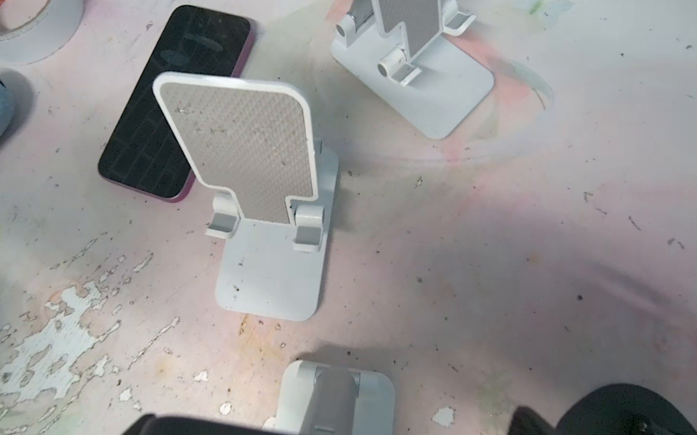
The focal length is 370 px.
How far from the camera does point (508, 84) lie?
27.9 cm

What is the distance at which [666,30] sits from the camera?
0.953 feet

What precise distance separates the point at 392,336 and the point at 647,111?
233mm

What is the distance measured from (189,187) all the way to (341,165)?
0.111 meters

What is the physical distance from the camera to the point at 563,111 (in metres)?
0.272

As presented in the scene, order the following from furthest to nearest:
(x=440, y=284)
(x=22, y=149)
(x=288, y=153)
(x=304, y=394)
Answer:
(x=22, y=149), (x=440, y=284), (x=304, y=394), (x=288, y=153)

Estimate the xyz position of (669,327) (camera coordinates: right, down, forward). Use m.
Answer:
(0.190, 0.061, 0.229)

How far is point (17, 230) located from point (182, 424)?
0.286 m

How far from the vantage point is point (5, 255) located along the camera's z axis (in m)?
0.250

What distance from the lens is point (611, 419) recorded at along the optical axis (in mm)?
215

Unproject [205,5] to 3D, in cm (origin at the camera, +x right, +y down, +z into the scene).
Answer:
(-12.2, -16.9, 31.0)

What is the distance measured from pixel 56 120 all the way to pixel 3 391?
7.23 inches

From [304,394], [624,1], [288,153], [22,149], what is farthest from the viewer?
[624,1]

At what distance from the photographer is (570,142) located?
0.265m

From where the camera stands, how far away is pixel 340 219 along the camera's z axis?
25.2 cm

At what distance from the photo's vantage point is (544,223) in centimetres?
24.9

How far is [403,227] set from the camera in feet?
0.820

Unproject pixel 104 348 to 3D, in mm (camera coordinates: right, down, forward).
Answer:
(-159, 80, 231)

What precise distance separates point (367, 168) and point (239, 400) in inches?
6.44

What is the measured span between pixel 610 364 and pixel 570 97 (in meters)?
0.169

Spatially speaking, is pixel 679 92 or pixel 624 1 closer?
pixel 679 92

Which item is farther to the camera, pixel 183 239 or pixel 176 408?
pixel 183 239

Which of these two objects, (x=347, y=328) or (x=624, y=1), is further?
(x=624, y=1)
